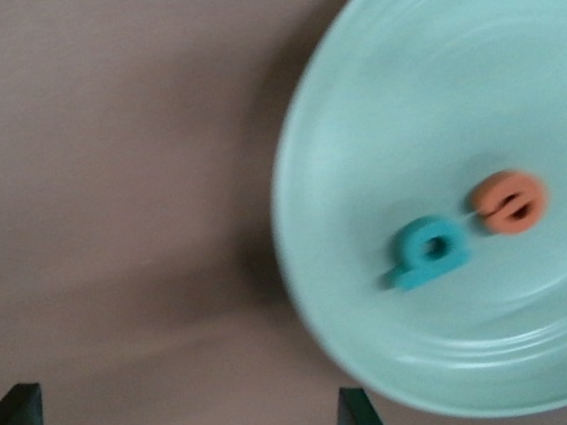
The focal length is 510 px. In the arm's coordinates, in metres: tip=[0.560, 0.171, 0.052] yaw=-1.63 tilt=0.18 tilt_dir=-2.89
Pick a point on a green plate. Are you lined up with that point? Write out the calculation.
Green plate: pixel (542, 53)
Going straight down, the gripper lands at: (194, 319)
Offset right in the image ≈ 0.130 m
Offset up in the image ≈ 0.107 m
Image right, in the arm's axes = (cos(yaw), sin(yaw)) = (cos(-1.63), sin(-1.63)) = (-0.059, -0.998)
Image up, in the arm's axes = (-sin(yaw), cos(yaw)) = (0.998, -0.059)
Move = offset right * image right + offset up * image up = 0.130 * (-0.059, -0.998) + 0.107 * (0.998, -0.059) = (0.099, -0.136) m
Goal = tip + move = (0.560, 0.171) + (0.099, -0.136) = (0.659, 0.035) m
Length of the move = sqrt(0.099^2 + (-0.136)^2) = 0.168 m
Lined up (within 0.02 m)? 0.168 >= 0.02, so no
